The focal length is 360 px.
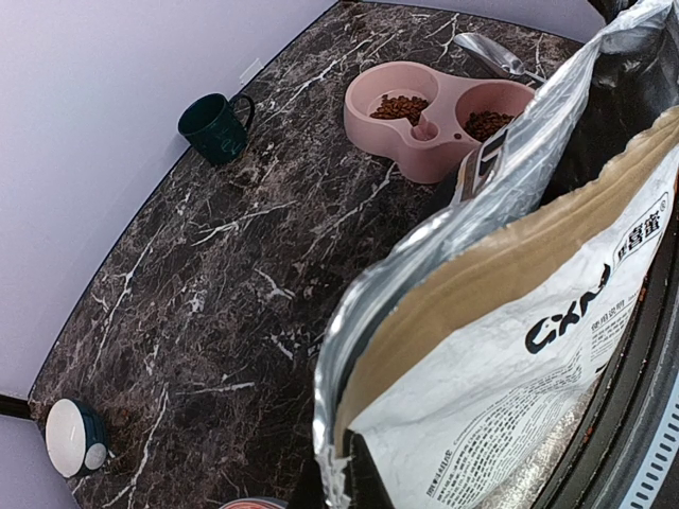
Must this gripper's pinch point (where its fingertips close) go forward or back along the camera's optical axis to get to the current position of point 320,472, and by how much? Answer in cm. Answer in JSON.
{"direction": "back", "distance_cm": 2.2}

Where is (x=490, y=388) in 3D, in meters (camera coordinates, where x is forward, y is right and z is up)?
(0.112, 0.055, -0.046)

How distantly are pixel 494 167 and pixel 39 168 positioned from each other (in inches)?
24.03

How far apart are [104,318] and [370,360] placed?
0.573m

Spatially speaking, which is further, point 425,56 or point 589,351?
point 425,56

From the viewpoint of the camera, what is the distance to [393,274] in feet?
0.260

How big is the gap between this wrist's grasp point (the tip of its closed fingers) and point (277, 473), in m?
0.310

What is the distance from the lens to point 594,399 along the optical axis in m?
0.275

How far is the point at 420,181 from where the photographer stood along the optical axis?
0.435 meters

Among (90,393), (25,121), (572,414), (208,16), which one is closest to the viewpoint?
(572,414)

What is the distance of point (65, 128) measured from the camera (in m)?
0.439

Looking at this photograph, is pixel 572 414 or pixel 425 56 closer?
pixel 572 414

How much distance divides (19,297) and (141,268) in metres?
0.248

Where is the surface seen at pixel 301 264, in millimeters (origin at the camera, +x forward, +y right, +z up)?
(439, -35, -10)

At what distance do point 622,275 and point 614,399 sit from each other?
0.273 m

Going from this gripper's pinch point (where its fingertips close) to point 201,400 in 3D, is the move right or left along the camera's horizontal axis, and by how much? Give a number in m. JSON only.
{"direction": "left", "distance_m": 0.160}

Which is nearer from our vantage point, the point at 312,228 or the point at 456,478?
the point at 456,478

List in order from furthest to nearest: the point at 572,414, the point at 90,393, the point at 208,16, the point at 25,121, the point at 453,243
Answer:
the point at 208,16 > the point at 90,393 > the point at 25,121 > the point at 572,414 > the point at 453,243

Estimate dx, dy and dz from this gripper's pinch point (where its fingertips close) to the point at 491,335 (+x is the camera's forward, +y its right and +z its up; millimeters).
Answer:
(4, 44, 31)

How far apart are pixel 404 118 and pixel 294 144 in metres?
0.182

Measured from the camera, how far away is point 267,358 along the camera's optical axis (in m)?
0.400

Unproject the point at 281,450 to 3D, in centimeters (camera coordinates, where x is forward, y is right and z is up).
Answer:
(35.0, -5.2, -20.7)

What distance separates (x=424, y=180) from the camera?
0.432 meters

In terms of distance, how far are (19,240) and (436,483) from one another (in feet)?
2.098

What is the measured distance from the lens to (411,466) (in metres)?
0.110

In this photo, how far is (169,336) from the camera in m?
0.454

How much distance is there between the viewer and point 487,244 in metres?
0.080
